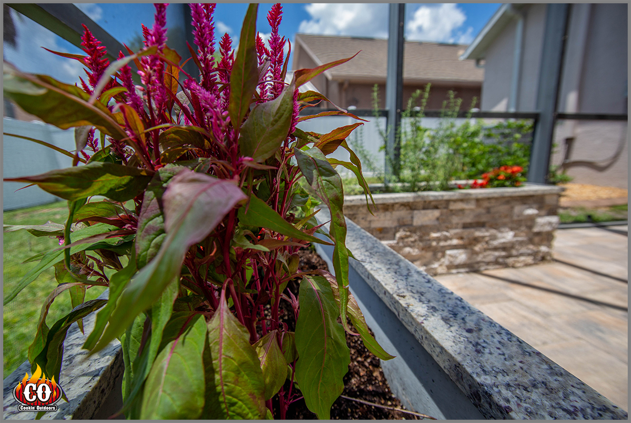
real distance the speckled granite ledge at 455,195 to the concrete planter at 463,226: 0.27 metres
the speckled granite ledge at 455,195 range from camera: 2.18 metres
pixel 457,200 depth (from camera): 2.22 metres
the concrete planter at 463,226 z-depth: 2.30 metres
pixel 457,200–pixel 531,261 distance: 0.85 metres
